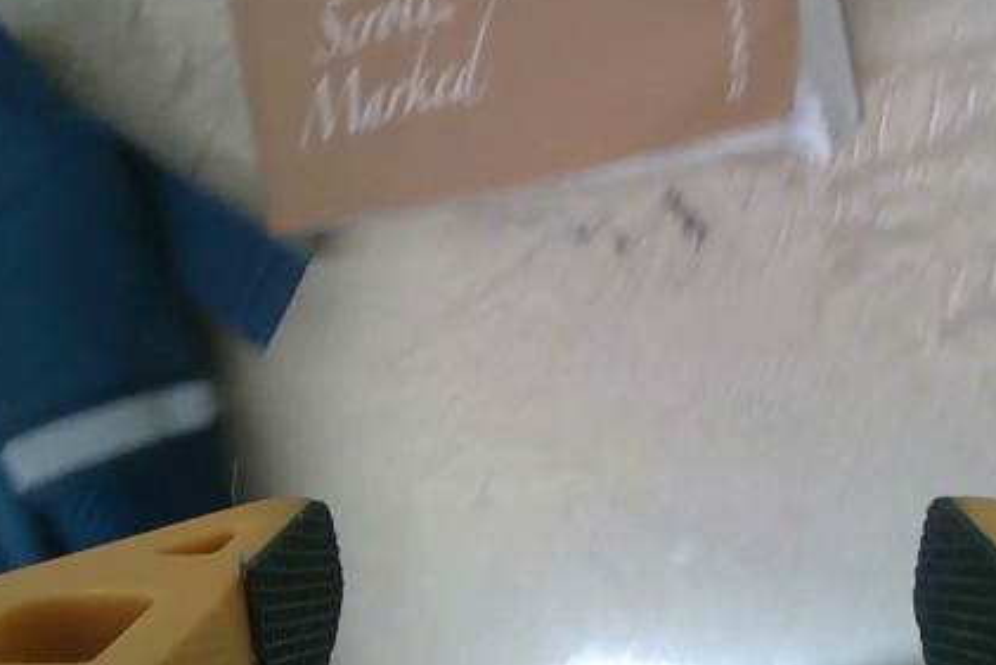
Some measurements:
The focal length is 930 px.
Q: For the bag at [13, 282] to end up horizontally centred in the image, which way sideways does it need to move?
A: Right
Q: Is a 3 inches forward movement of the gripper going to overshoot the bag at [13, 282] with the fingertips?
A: No
